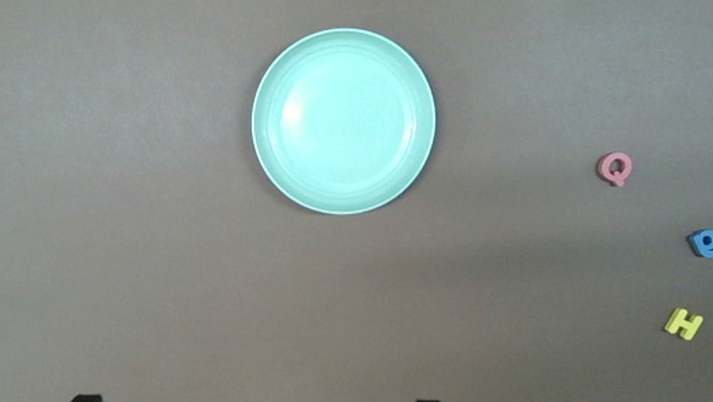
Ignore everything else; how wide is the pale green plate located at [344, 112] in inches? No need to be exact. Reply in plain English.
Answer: Approximately 8 inches.
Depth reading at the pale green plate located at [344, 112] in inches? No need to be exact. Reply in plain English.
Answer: Approximately 23 inches.
